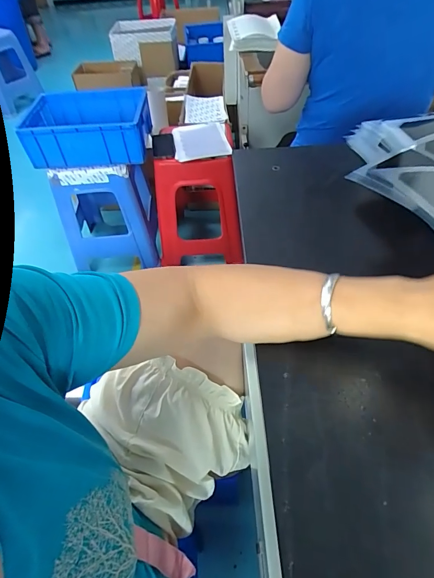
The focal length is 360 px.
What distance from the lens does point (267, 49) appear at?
3.670ft

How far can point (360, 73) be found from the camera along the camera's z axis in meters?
0.820

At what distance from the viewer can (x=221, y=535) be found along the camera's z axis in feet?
3.062

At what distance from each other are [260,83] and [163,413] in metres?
0.985

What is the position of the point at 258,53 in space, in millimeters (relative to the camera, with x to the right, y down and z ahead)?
(131, -753, 1146)

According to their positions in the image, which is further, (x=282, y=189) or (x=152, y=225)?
(x=152, y=225)

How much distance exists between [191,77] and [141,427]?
6.355 feet

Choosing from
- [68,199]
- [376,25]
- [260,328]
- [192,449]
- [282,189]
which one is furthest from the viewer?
[68,199]

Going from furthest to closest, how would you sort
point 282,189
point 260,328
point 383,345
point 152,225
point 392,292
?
1. point 152,225
2. point 282,189
3. point 383,345
4. point 260,328
5. point 392,292

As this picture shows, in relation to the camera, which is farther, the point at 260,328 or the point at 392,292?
the point at 260,328

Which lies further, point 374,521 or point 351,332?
point 351,332

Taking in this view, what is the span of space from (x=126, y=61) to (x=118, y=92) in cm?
123.6

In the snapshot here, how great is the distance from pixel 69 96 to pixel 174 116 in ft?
2.100

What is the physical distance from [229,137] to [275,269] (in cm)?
103.1

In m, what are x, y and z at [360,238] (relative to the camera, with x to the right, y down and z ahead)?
(0.217, -0.077, 0.546)

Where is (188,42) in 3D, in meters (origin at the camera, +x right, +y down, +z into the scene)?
(-0.193, -1.676, 2.437)

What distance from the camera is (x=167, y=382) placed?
0.474 meters

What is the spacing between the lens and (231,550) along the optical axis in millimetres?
913

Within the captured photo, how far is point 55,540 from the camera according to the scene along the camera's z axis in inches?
10.79

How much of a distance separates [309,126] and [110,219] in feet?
3.570

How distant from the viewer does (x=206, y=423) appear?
1.520ft

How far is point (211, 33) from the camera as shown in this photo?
236.1 centimetres

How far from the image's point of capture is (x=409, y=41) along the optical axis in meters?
0.731
